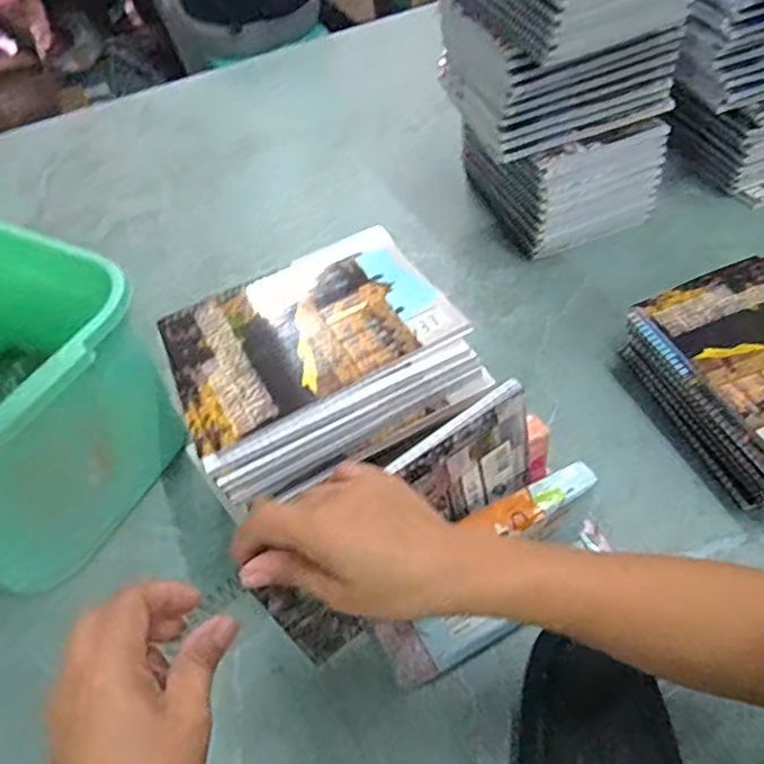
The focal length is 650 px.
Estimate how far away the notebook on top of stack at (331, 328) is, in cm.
49.2
